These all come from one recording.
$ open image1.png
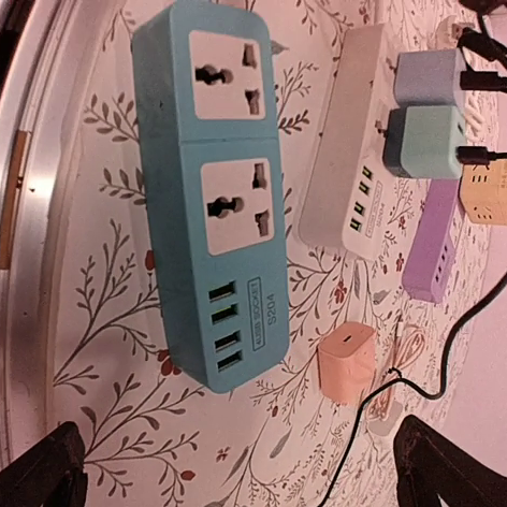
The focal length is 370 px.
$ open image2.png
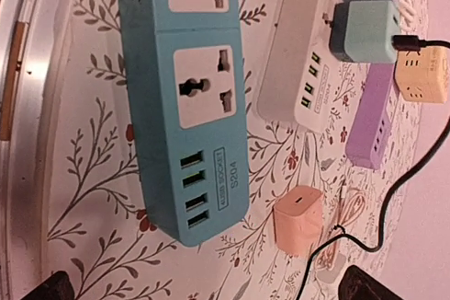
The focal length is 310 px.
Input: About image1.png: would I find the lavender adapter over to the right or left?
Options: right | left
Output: right
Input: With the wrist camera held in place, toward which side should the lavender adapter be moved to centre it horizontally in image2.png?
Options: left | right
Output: left
